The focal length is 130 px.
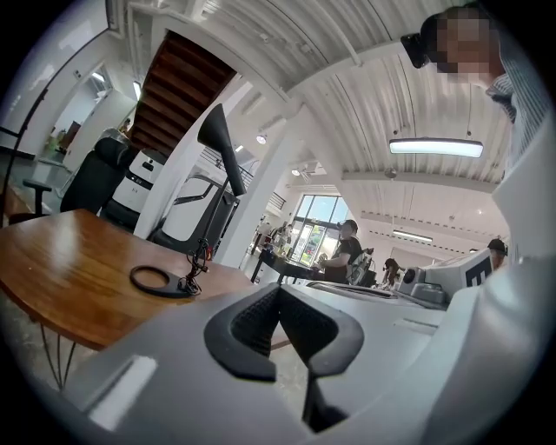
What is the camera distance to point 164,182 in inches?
37.18

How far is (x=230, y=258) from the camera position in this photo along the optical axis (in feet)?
4.102

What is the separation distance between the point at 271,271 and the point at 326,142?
2.286 metres

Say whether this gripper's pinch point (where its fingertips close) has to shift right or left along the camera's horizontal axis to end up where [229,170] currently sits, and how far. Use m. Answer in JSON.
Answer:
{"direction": "left", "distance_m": 0.165}

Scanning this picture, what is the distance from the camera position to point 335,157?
231.3 centimetres

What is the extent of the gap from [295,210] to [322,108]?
5.698 metres

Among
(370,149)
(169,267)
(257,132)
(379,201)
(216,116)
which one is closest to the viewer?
(216,116)

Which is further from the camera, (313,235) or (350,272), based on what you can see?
(313,235)

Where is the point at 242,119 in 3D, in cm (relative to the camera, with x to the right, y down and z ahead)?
(-173.0, -490.7, 530.3)

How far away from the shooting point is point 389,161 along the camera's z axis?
1.584 metres

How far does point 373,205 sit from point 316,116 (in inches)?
111.37

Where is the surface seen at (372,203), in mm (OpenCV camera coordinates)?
(2567, -473, 3153)

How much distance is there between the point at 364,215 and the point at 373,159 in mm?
2326

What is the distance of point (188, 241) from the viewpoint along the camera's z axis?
1340 millimetres

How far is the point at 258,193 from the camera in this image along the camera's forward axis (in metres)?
1.324

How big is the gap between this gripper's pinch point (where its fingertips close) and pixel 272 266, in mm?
1499

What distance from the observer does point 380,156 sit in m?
1.760

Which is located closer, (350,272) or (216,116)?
(216,116)

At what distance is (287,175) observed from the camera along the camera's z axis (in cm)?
665.8

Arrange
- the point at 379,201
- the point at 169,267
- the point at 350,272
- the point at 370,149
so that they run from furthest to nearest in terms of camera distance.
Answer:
the point at 379,201, the point at 370,149, the point at 350,272, the point at 169,267

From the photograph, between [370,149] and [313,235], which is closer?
[370,149]

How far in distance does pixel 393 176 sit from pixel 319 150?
125.9cm

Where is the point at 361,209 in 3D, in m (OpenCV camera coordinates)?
(2.604, -0.376, 3.714)

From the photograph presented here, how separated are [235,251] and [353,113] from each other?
7.546ft

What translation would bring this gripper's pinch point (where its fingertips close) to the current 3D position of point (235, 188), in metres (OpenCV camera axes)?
(-0.146, -0.159, 0.296)

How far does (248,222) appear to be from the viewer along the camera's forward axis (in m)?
1.310

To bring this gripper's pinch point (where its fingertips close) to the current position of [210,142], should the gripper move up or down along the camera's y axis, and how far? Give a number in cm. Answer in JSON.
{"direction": "up", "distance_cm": 30.2}
